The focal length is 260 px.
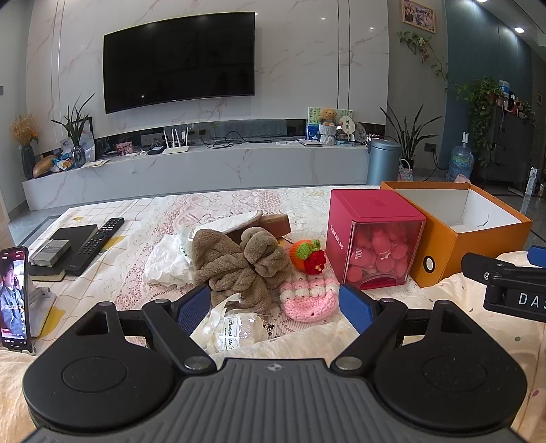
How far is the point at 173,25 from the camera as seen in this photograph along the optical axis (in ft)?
4.469

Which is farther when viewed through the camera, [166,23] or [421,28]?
[421,28]

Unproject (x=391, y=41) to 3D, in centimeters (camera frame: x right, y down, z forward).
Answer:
(103.8, -158.8, 167.1)

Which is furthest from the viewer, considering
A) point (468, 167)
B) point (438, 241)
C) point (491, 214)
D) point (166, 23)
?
point (468, 167)

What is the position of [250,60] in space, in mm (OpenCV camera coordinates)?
(-159, -1154, 1589)

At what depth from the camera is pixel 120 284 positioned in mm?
358

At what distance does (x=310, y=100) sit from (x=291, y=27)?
2.086 feet

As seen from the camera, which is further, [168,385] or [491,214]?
[491,214]

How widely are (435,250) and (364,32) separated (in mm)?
2152

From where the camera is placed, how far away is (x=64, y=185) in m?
1.587

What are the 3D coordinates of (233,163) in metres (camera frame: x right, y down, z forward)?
(-0.282, -0.413, 1.783)

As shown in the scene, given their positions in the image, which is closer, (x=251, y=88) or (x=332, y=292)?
(x=332, y=292)

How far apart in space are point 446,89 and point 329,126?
1415mm

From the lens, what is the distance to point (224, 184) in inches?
72.57

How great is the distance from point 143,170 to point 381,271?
1788mm

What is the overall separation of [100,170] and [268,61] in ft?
4.987

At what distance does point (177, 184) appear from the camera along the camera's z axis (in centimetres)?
178.2

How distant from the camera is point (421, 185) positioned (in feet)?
1.542

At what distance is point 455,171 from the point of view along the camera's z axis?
6.912ft

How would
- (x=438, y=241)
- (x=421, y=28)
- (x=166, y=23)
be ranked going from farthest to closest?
(x=421, y=28) > (x=166, y=23) > (x=438, y=241)

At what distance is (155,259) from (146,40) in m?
1.867

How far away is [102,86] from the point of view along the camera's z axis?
152.2 cm

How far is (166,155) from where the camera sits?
1676 millimetres
